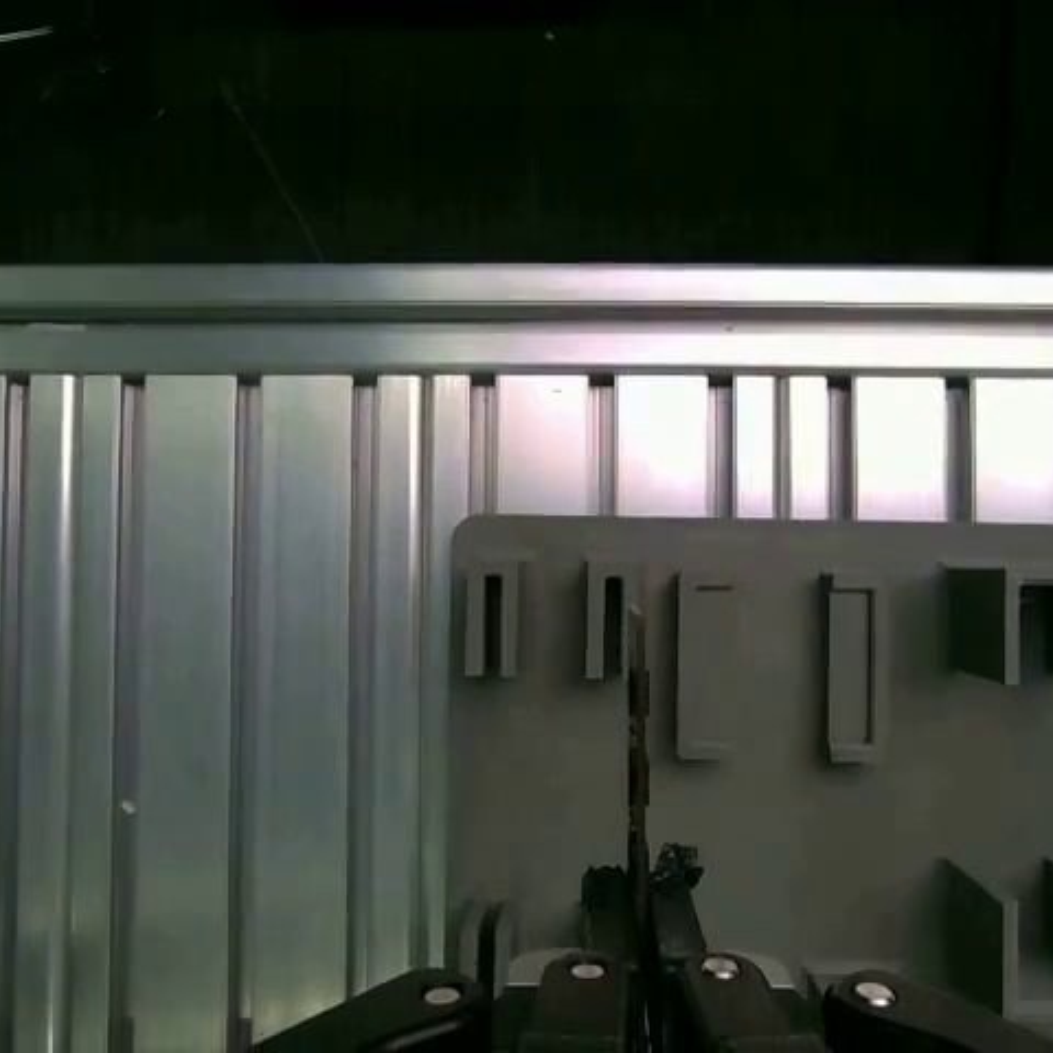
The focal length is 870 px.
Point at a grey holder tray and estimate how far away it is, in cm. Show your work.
Location: (869, 736)
Edges: (790, 961), (798, 522)
Span in pixels = √((798 - 790)² + (961 - 522)²) = 439 px
Physical span ≈ 14.1 cm
Depth = focal length × physical span / span in pixels = 870 × 14.1 / 439 = 27.9 cm
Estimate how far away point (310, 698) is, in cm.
28.6
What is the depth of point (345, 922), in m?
0.28
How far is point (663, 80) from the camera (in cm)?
108.9
